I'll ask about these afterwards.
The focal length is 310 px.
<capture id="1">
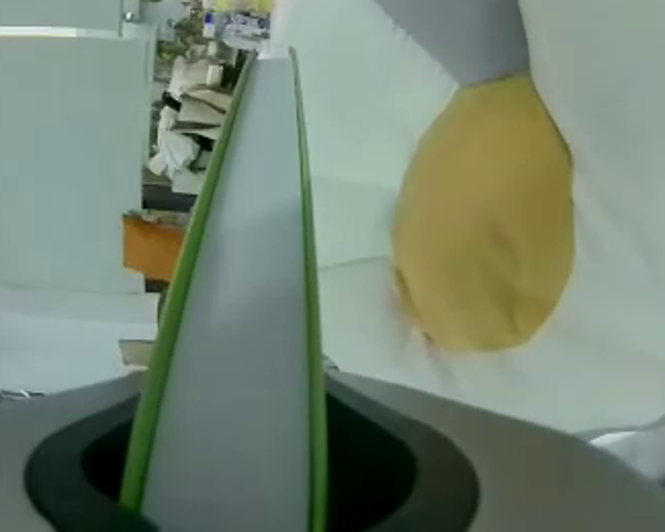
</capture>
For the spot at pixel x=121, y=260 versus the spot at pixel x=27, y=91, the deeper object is the spot at pixel x=121, y=260.
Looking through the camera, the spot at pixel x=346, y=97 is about 540 mm away.
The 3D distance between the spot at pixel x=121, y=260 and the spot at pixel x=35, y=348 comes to 1403 mm.
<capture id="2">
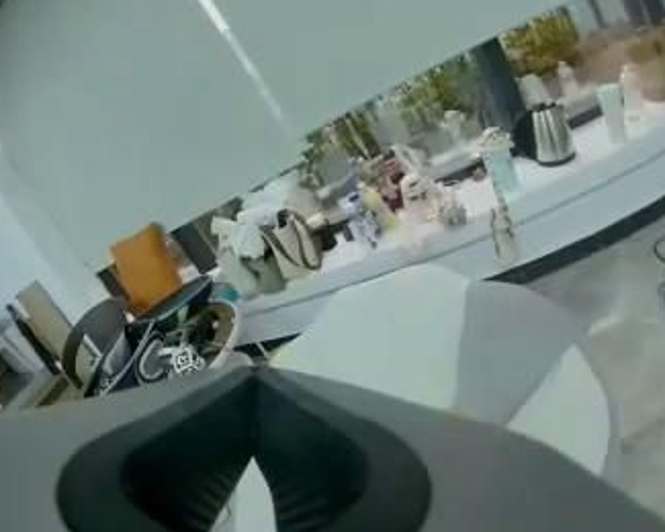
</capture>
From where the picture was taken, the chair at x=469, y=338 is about 755 mm away.
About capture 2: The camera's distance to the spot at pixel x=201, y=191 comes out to 1341 mm.
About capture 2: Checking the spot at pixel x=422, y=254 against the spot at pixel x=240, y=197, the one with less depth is the spot at pixel x=422, y=254.
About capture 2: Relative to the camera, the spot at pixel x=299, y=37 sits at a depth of 947 mm.
